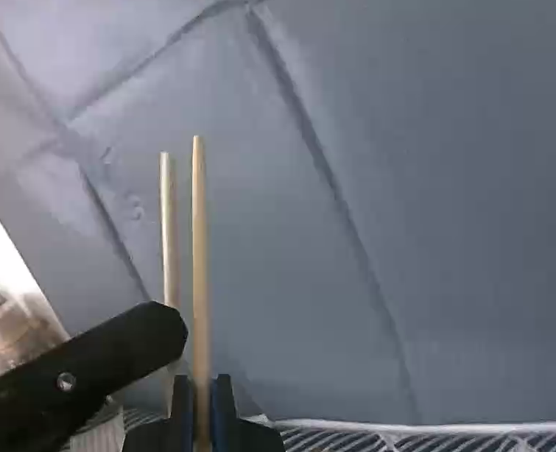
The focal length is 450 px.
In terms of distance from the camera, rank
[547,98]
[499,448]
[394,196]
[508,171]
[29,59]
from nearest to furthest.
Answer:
[547,98], [508,171], [394,196], [499,448], [29,59]

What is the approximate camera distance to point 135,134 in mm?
298

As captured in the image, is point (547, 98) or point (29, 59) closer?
point (547, 98)

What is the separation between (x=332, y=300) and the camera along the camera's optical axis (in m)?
0.30

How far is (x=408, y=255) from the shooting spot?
257 mm

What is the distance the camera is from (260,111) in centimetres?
25.2

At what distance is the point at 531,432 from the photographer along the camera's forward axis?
27.0 centimetres

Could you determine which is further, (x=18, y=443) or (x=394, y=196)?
(x=394, y=196)

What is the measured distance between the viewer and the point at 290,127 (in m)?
0.25

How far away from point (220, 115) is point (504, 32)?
0.544 ft

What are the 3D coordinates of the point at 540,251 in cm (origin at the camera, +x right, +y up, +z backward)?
(14.5, -0.9, -21.9)

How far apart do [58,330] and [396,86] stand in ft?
1.53

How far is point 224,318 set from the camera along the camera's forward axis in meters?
0.35

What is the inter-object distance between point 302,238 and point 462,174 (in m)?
0.11

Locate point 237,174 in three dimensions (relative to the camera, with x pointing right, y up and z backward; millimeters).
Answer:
(-24, 32, -279)

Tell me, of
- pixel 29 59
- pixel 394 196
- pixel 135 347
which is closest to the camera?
pixel 135 347

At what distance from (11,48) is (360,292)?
1.069 ft

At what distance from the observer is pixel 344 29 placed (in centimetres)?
21.1

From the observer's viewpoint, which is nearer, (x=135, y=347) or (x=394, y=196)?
(x=135, y=347)

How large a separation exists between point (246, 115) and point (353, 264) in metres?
0.11

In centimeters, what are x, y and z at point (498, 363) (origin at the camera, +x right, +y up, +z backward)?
(14.8, -8.3, -26.2)

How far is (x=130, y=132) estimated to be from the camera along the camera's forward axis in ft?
0.98

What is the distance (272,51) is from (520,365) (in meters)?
0.24
